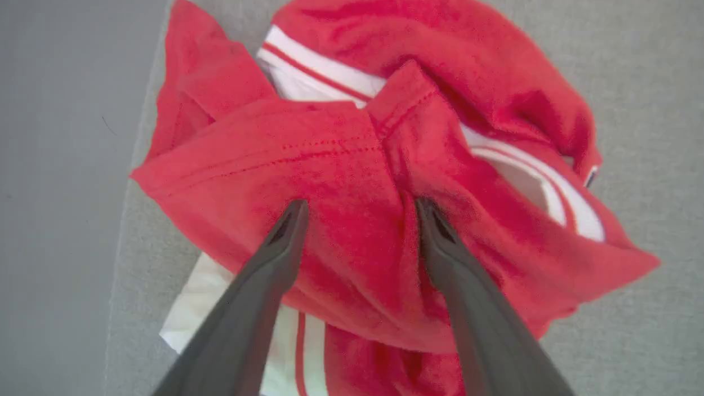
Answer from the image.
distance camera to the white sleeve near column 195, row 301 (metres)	0.130
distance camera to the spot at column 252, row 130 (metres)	0.108
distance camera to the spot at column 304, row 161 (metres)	0.104
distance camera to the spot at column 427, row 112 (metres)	0.104
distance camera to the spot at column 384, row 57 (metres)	0.111
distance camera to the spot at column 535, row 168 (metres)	0.097
